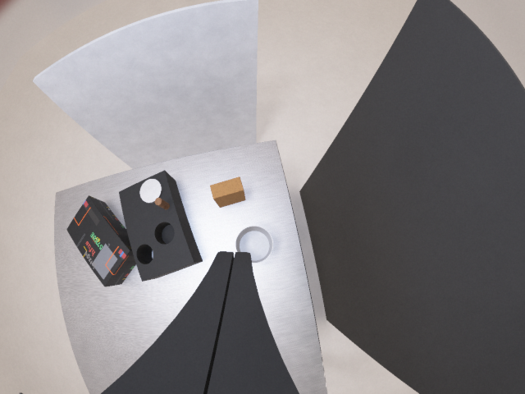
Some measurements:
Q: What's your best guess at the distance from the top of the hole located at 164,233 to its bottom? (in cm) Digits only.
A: 3.8
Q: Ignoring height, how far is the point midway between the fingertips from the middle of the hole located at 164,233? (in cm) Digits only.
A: 18.3
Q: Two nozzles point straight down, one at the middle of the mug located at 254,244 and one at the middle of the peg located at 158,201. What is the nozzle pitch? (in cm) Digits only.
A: 20.1
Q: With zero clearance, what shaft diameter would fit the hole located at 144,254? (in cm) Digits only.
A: 4.3
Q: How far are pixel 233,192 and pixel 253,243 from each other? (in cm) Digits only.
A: 13.1
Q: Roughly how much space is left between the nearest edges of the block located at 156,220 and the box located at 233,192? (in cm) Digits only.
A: 8.3
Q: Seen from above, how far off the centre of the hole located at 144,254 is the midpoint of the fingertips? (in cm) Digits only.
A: 22.5
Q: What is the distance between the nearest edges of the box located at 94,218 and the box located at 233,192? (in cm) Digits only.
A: 21.9
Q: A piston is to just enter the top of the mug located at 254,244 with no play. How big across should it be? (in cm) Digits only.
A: 7.1
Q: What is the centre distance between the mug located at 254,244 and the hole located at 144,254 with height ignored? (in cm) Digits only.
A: 23.3
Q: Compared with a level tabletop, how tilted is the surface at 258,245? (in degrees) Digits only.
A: 0
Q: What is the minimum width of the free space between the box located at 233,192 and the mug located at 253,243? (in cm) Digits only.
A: 7.1
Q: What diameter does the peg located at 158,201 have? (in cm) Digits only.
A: 1.5
